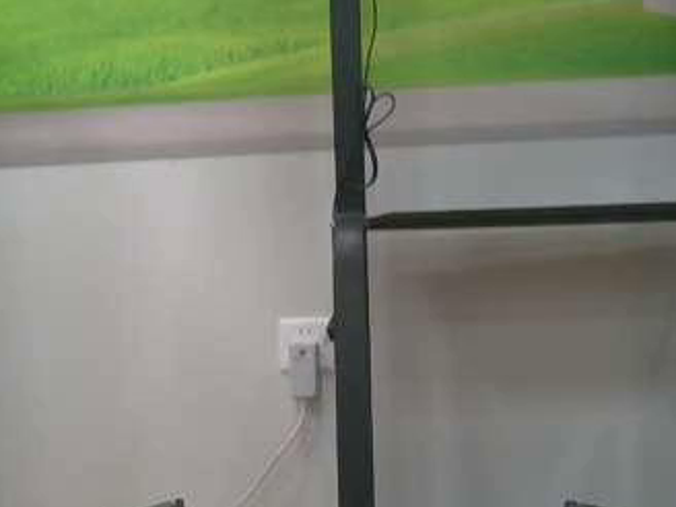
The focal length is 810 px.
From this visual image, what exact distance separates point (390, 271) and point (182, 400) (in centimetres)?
39.6

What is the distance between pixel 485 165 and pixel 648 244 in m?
0.268

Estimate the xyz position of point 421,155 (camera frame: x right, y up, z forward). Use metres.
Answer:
(0.126, 0.146, 1.236)

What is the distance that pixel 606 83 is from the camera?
1204mm

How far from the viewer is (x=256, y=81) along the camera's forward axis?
1255mm

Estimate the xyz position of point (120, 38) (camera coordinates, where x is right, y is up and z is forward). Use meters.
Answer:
(-0.334, 0.329, 1.274)

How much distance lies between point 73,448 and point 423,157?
739 millimetres

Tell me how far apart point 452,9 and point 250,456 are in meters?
0.754

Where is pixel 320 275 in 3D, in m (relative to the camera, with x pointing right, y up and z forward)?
(-0.027, -0.034, 1.240)

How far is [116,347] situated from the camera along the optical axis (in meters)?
1.297

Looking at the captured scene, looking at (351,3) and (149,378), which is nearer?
(351,3)

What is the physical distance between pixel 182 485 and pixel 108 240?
1.363 ft

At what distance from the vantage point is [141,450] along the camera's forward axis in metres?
1.300

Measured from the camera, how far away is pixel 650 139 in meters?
1.202

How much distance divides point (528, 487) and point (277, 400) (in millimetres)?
418

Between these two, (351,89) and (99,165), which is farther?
(99,165)

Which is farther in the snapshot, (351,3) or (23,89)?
(23,89)

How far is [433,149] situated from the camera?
1.234 metres

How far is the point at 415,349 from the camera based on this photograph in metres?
1.245

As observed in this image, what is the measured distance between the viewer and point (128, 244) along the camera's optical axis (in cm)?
128.7

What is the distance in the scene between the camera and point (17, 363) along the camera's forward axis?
1.314m
